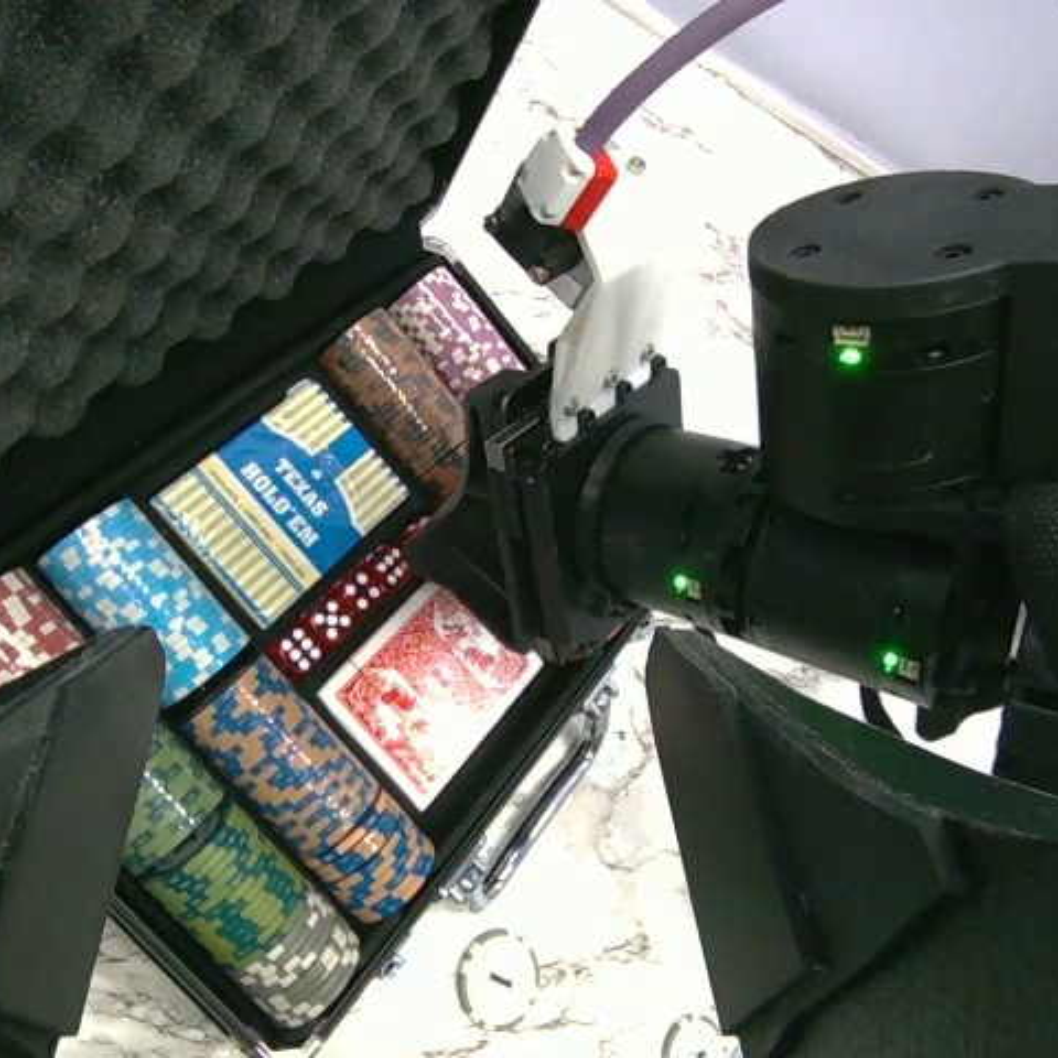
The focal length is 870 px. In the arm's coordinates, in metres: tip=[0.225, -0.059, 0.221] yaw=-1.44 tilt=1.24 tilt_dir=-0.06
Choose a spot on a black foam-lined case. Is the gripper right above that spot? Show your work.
Black foam-lined case: at (49, 241)
Spot straight below the gripper: (170, 737)
Gap right in the image ≈ -0.063 m
Gap up in the image ≈ 0.118 m
Image right, in the arm's axes = (cos(yaw), sin(yaw)) = (cos(-1.44), sin(-1.44)) = (0.130, -0.991)
Image up, in the arm's axes = (-sin(yaw), cos(yaw)) = (0.991, 0.130)
Move = gap right × image right + gap up × image up = -0.063 × (0.130, -0.991) + 0.118 × (0.991, 0.130) = (0.109, 0.078) m
Goal = tip + move = (0.225, -0.059) + (0.109, 0.078) = (0.334, 0.019) m
Distance to move = √(0.109² + 0.078²) = 0.134 m
Lined up (within 0.02 m)? 0.134 ≥ 0.02, so no
